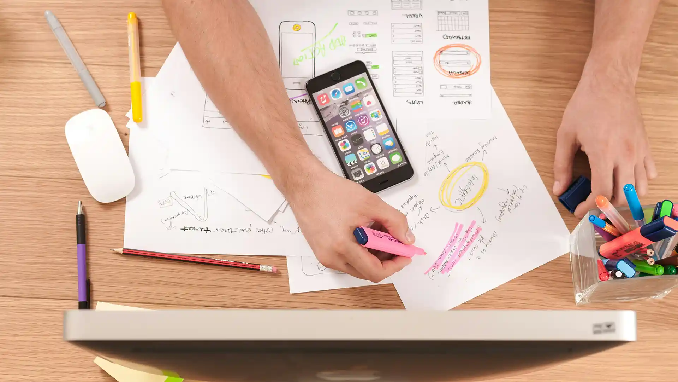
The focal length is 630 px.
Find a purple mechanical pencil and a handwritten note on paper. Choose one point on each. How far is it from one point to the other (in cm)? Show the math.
Purple mechanical pencil: at (82, 262), depth ≈ 67.8 cm
Handwritten note on paper: at (474, 212), depth ≈ 70.0 cm
Difference in the image plane ≈ 43.2 cm
Depth difference = 70.0 − 67.8 = 2.2 cm
Straight-line distance = √(difference in the image plane² + depth difference²) = √(43.2² + 2.2²) = 43.3 cm
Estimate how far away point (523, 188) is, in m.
0.704
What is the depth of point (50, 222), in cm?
69.9
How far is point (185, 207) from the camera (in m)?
0.700
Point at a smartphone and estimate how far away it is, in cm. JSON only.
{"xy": [358, 127], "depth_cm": 71.3}
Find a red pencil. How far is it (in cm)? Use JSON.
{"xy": [198, 259], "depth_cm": 68.2}
